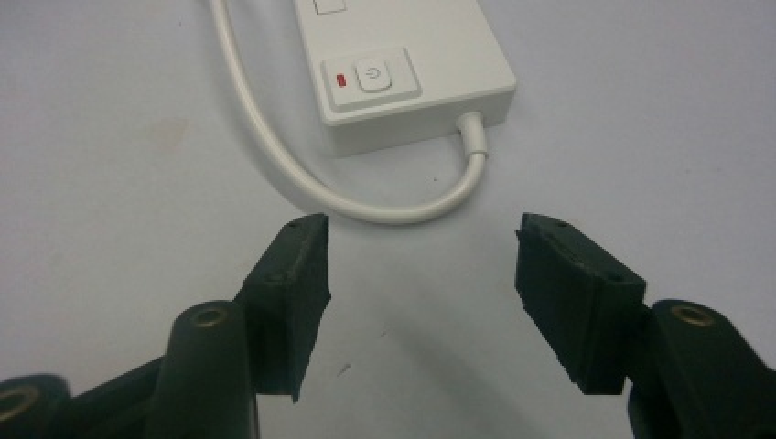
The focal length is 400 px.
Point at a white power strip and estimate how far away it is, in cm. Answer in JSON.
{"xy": [410, 68], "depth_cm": 16.9}
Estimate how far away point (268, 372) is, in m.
0.070
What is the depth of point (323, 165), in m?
0.179
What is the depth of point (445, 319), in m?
0.153
